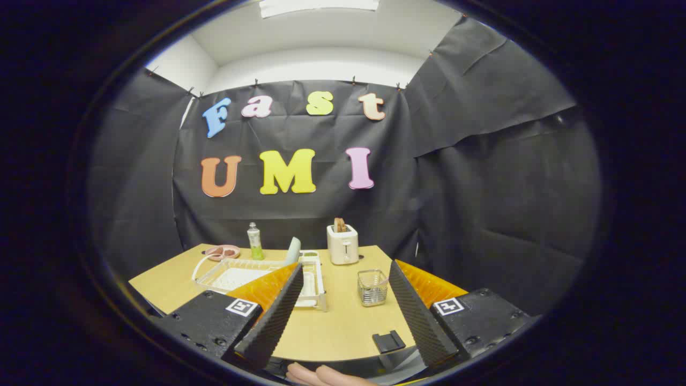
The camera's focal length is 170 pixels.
Which one's further back, the point at x=433, y=201 or the pink dish at x=223, y=252?
The point at x=433, y=201.
what is distance of the green bottle at x=255, y=242 to the camera
Approximately 73.1 cm.
If you measured straight from the pink dish at x=223, y=252 to the green bottle at x=255, y=242 with a ruler, what would you get?
Approximately 25.6 cm.
